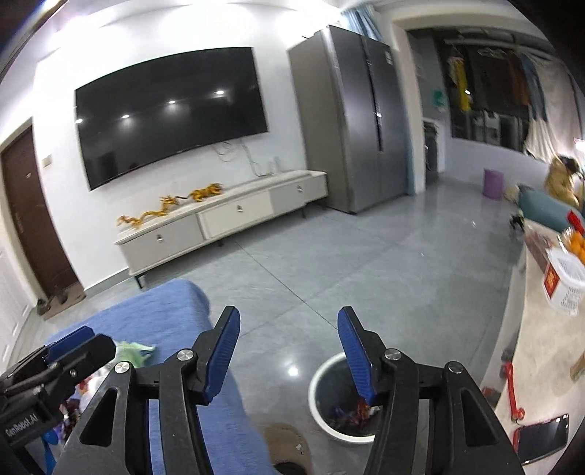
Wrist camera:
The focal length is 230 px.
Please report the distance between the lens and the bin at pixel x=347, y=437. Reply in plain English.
Seen from the camera, the bin at pixel x=347, y=437 lies at a depth of 1.1 feet.
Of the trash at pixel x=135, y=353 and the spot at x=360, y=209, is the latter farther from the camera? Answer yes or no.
yes
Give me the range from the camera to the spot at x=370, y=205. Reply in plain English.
From the lens, the spot at x=370, y=205 is about 6.5 feet away.
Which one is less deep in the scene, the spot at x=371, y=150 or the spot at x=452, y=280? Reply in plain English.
In the comparison between the spot at x=371, y=150 and the spot at x=452, y=280, the closer to the camera is the spot at x=452, y=280.
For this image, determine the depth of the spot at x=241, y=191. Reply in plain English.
The distance from the camera to the spot at x=241, y=191 is 5.4 feet.
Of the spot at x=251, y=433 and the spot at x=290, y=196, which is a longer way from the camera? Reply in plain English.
For the spot at x=251, y=433 versus the spot at x=290, y=196, the deeper object is the spot at x=290, y=196.
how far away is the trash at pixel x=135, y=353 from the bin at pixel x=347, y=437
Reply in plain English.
Taking depth into account, the bin at pixel x=347, y=437 and the trash at pixel x=135, y=353 are 1.4 feet apart.
